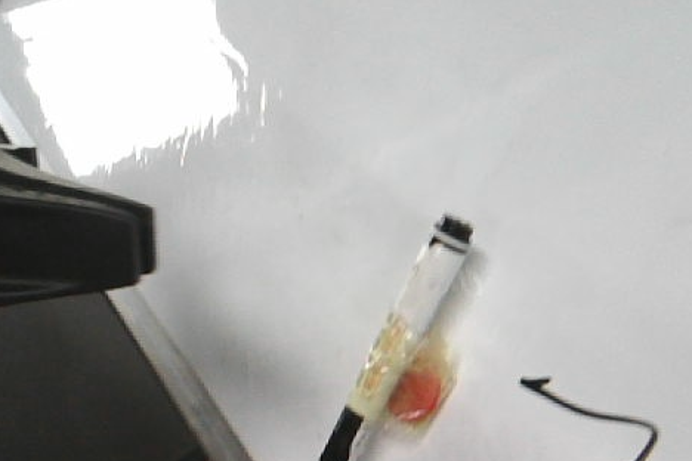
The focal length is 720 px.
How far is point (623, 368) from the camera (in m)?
0.23
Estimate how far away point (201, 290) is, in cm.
41.5
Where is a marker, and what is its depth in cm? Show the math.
Position in the image: (441, 260)
Edge pixels: (364, 364), (397, 382)
Apparent span = √((397 - 364)² + (382 - 364)²) = 38 px
True span ≈ 1.5 cm
Distance from the camera = focal length × true span / apparent span = 720 × 1.5 / 38 = 28.4 cm
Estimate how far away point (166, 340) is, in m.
0.43
